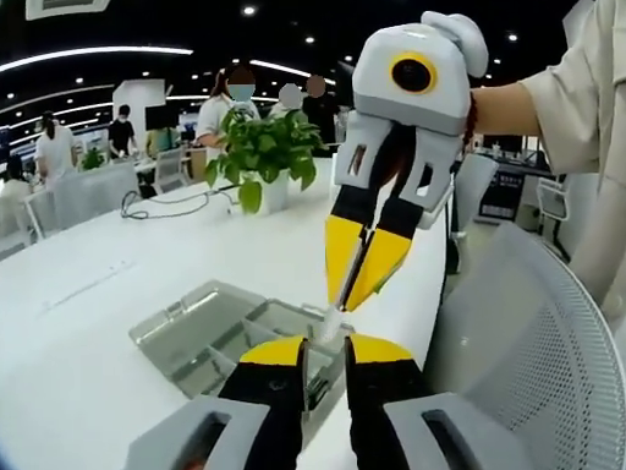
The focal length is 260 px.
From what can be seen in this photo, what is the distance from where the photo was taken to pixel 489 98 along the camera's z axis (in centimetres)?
19.4

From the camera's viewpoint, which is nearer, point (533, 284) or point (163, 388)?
point (533, 284)

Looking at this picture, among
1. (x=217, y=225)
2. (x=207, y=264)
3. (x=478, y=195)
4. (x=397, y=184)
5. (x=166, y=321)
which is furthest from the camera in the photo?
(x=478, y=195)

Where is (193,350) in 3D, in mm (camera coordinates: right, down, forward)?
(-131, 127, 241)

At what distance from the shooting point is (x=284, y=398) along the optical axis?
2.61 inches

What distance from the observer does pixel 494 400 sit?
13.9 centimetres

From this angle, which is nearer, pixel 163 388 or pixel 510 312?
pixel 510 312

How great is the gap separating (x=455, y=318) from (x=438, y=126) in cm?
24.6

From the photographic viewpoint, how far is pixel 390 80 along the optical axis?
12.4 cm

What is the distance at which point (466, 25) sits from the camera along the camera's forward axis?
3.86 inches

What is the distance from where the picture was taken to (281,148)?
25.96 inches

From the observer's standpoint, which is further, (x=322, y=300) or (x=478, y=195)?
(x=478, y=195)

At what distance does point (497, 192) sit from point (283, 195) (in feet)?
9.394

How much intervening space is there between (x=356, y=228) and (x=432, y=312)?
0.872 feet

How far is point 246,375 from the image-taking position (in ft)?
0.247

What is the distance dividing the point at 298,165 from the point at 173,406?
0.625 meters

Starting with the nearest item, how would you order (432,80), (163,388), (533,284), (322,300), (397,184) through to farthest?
1. (432,80)
2. (397,184)
3. (533,284)
4. (163,388)
5. (322,300)

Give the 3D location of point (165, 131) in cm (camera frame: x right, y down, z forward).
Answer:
(-221.8, -150.2, 317.2)

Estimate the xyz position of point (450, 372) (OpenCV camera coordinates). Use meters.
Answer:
(0.144, 0.149, 0.218)

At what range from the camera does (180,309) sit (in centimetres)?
30.9

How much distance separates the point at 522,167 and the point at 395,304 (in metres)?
2.886

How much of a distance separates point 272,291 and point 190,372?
0.664ft

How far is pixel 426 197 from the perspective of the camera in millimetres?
135
